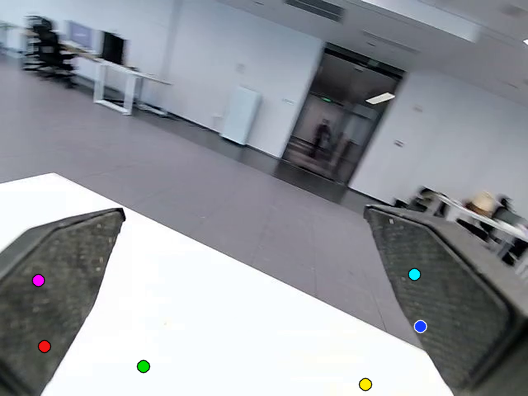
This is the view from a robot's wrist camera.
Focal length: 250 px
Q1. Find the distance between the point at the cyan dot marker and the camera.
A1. The point at the cyan dot marker sits 71 mm from the camera.

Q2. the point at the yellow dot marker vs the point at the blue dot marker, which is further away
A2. Of the pair the point at the yellow dot marker and the point at the blue dot marker, the one farther out is the point at the yellow dot marker.

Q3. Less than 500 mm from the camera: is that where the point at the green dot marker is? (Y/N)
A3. Y

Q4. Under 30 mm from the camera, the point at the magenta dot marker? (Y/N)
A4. N

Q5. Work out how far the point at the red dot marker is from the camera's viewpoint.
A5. The point at the red dot marker appears at a camera distance of 60 mm.

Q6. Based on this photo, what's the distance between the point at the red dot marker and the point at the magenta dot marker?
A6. In the real scene, the point at the red dot marker and the point at the magenta dot marker are separated by 16 mm, point to point.

